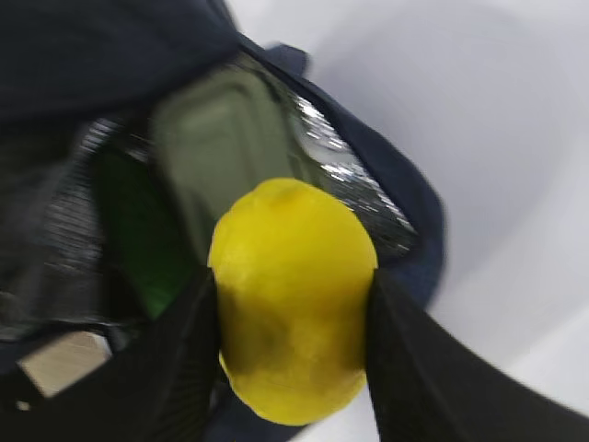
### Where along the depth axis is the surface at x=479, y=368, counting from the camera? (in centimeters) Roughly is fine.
7 cm

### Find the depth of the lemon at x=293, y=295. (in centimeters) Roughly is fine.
10 cm

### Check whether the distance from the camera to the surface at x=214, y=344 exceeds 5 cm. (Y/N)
Y

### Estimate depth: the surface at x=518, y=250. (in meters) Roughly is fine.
0.29 m

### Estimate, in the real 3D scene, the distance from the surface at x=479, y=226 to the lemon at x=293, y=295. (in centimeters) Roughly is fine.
23 cm

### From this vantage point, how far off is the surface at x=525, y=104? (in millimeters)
293 mm

